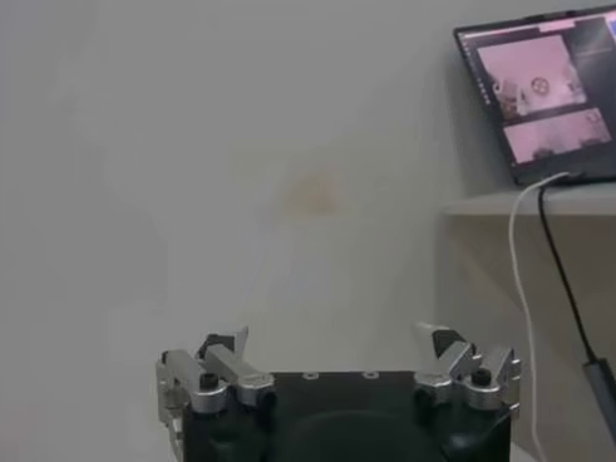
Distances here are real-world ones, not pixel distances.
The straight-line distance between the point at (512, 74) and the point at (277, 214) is 37.1 centimeters.
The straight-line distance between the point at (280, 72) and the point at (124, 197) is 24.3 centimeters.
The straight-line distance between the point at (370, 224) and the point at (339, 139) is 12.0 centimeters.
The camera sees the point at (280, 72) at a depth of 52.4 centimeters.
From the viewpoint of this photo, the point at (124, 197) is 48.1 centimeters away.
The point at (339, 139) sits 54.8 centimeters from the camera.
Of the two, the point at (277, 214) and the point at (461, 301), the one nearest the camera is the point at (277, 214).
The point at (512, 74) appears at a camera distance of 56.1 centimeters.
